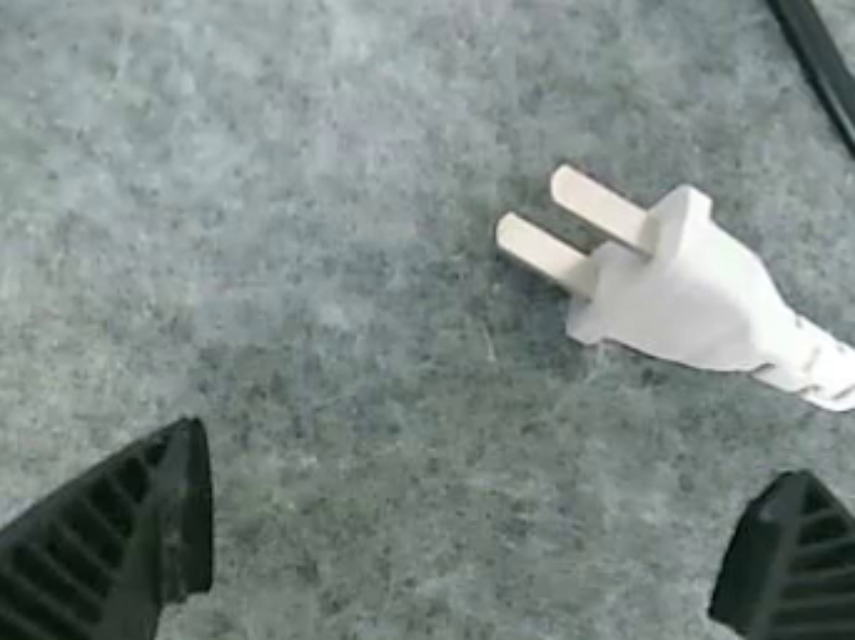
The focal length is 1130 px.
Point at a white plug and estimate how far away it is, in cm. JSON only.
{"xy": [686, 290], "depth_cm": 13.8}
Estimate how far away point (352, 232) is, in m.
0.15
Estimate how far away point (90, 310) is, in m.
0.14
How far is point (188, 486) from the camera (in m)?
0.12
